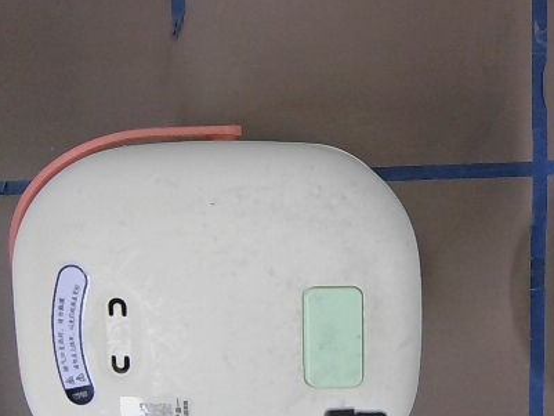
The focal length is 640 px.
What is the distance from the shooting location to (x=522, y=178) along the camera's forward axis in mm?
427

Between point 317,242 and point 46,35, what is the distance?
0.295 m

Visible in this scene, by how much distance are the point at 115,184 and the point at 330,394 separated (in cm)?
12.9

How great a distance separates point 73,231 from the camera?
0.915 feet

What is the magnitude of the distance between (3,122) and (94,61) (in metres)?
0.082

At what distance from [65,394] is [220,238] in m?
0.100

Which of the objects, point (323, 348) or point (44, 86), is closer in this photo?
point (323, 348)

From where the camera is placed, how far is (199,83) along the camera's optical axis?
17.62 inches

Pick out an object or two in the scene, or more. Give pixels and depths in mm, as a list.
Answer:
- button (333, 336): 269 mm

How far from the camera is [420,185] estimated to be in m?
0.436

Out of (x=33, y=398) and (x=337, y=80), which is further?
(x=337, y=80)

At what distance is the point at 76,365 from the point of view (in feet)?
0.932

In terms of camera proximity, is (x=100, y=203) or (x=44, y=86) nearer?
(x=100, y=203)

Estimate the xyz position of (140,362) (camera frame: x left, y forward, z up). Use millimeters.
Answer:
(59, 280, -67)

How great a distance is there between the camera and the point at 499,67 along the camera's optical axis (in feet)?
1.375

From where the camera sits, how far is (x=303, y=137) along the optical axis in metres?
0.443

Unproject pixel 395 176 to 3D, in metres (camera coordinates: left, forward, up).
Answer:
(-0.082, 0.438, 0.022)

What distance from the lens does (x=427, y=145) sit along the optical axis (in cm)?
43.2
